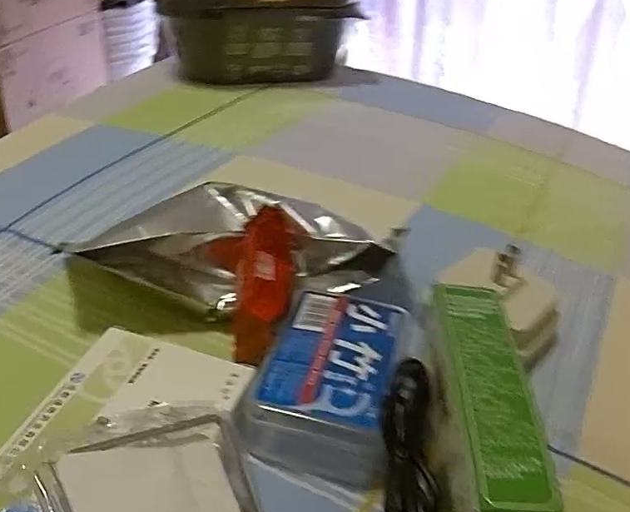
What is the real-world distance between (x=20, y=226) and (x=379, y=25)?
4.067 ft

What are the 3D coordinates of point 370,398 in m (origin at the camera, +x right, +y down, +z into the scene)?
(0.022, 0.053, 0.232)

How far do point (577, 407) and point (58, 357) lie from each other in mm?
253

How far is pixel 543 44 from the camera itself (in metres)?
1.326

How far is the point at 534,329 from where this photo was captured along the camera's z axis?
0.290 metres

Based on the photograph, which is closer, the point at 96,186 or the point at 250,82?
the point at 96,186

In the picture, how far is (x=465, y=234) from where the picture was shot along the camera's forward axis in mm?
404

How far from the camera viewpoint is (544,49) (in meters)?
1.330

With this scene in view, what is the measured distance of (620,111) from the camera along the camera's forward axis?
1.309 meters

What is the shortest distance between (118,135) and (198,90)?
0.413 ft

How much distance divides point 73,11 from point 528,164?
41.49 inches

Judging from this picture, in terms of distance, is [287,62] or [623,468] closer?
[623,468]

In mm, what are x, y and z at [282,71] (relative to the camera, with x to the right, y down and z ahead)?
(-26, -187, 615)

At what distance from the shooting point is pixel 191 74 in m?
0.614

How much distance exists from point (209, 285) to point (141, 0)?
1.302m

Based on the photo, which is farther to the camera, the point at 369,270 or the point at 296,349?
the point at 369,270

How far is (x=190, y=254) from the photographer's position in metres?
0.302

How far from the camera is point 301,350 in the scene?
251 mm

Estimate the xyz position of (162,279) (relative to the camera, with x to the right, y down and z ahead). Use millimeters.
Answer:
(-73, 11, 295)

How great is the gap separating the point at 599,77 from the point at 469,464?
4.491 ft

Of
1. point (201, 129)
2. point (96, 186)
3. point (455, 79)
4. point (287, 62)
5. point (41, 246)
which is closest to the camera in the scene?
point (41, 246)

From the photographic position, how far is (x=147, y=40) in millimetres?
1483

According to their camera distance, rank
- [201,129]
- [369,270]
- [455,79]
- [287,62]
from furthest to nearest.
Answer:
[455,79] → [287,62] → [201,129] → [369,270]
